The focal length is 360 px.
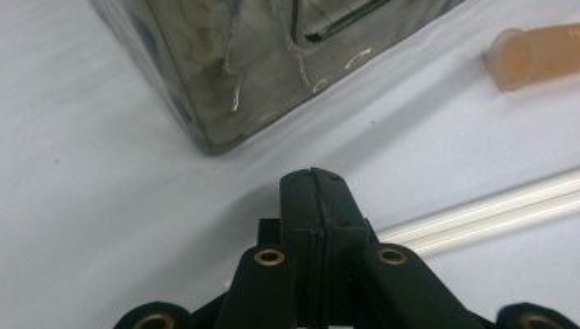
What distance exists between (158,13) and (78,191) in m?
0.081

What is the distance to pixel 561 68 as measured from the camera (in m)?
0.136

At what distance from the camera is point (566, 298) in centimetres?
11.0

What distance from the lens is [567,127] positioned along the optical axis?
0.437 feet

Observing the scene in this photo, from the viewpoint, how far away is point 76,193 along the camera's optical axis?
0.392 feet

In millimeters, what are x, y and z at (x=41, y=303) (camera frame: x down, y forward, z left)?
(43, 106, 78)

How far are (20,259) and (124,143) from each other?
50mm

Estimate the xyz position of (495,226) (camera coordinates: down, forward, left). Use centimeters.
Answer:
(2.0, 11.9, -6.7)

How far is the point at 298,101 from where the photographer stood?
0.129m

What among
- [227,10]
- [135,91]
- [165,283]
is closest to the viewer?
[227,10]

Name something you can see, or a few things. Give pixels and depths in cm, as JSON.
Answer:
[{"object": "smoky bin", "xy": [257, 53], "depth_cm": 9.1}]

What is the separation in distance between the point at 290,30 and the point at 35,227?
10.4 centimetres

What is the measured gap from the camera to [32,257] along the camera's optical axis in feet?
0.366

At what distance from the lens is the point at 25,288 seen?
0.353ft

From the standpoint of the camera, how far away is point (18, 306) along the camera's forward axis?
0.106 meters

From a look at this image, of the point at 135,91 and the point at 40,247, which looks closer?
the point at 40,247

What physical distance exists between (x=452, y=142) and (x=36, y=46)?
16.8cm

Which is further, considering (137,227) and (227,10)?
(137,227)
